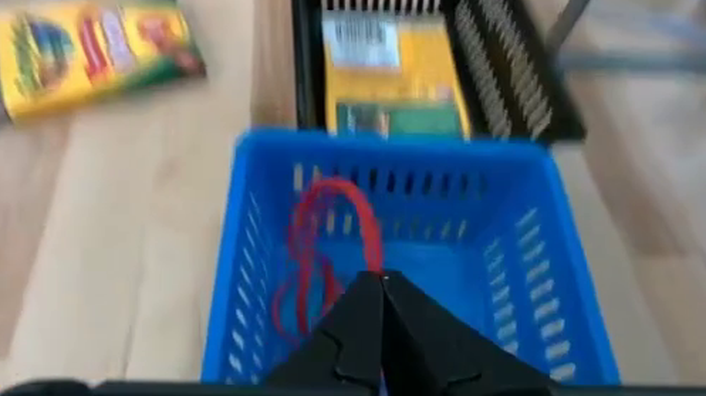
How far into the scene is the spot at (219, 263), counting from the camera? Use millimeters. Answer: 134 mm
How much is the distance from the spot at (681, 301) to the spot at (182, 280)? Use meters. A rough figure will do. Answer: 0.22 m
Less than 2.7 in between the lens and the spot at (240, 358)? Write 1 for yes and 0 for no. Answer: 0
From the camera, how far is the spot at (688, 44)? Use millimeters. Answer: 314 mm
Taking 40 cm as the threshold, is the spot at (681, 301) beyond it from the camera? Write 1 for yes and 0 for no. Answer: 0
